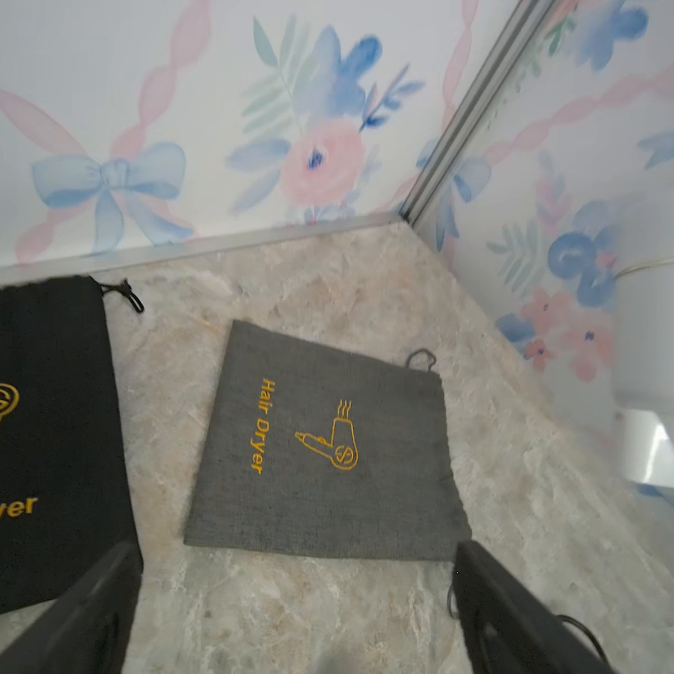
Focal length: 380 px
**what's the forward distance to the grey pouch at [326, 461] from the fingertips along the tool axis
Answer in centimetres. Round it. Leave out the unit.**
21

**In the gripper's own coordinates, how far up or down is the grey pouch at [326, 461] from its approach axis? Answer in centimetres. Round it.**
down by 17

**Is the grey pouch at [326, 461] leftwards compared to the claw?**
no

